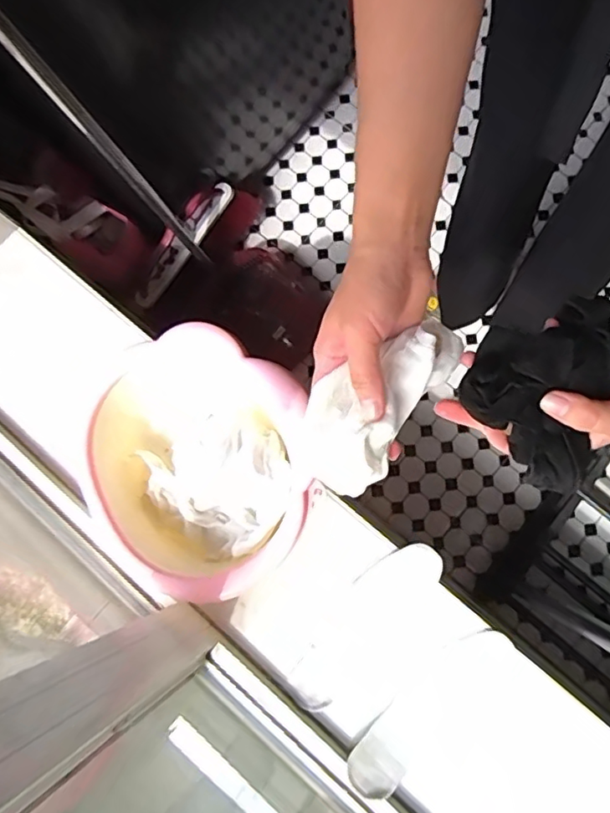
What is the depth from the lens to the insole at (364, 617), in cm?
73.1
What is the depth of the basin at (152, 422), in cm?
71.2
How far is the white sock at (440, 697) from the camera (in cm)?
69.9
